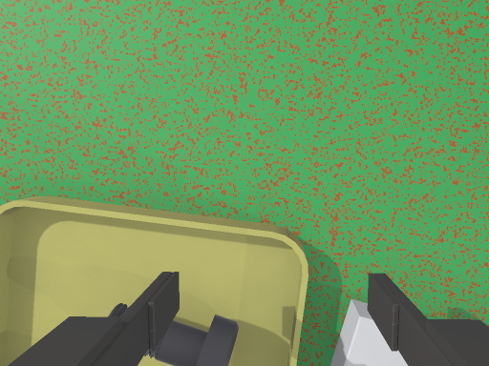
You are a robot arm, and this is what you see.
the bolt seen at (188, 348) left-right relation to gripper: Left.
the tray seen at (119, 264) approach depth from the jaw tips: 4.4cm.
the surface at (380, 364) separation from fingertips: 7.9cm.
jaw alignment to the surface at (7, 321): Left 15.9cm, down 4.0cm.
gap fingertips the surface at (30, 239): 15.0cm.
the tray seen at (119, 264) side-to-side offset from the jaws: Left 9.0cm.
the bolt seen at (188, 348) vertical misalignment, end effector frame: Down 3.7cm.
